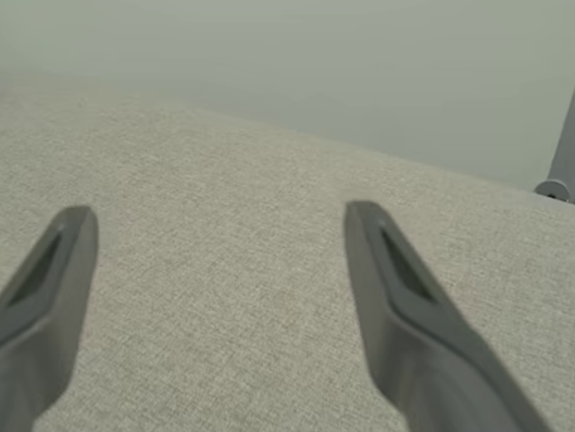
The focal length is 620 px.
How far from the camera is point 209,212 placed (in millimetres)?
372

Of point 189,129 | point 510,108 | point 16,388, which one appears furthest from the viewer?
point 510,108

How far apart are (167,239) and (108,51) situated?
2.243 ft

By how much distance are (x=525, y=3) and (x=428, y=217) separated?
1.267 feet

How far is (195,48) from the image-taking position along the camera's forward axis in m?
0.862

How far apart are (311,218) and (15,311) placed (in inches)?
11.82

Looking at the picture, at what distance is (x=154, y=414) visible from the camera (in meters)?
0.248

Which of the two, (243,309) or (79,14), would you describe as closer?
(243,309)

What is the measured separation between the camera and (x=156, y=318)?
291 millimetres

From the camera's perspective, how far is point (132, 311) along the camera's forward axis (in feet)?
0.963

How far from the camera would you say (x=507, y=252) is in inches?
14.37

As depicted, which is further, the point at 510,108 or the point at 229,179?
the point at 510,108

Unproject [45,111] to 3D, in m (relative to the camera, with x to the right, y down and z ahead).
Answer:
(-0.203, -0.087, 0.495)

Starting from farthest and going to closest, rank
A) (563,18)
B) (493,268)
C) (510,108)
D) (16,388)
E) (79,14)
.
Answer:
(79,14) > (510,108) > (563,18) > (493,268) > (16,388)

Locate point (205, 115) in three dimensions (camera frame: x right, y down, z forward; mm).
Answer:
(-70, -86, 523)

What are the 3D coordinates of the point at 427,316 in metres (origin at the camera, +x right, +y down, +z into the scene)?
(0.018, 0.013, 0.088)

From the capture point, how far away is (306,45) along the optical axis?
790 mm

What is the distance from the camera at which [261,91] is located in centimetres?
85.3

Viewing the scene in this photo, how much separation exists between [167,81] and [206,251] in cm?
63.0

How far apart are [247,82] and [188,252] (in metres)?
0.559

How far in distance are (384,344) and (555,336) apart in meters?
0.244

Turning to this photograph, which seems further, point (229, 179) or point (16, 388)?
point (229, 179)

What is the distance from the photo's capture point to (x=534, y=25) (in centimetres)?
67.4
